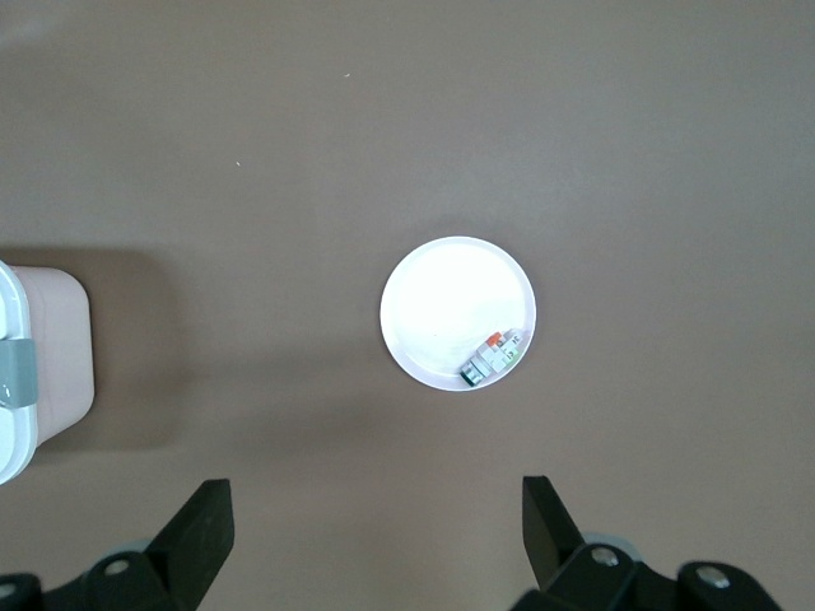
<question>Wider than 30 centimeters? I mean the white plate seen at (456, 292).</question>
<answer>No.</answer>
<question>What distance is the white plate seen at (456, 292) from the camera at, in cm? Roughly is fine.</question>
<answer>59 centimeters.</answer>
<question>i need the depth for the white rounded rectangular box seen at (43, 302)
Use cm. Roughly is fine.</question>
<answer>51 centimeters.</answer>
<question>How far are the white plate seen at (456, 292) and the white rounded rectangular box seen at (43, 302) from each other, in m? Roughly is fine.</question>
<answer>0.44 meters.</answer>
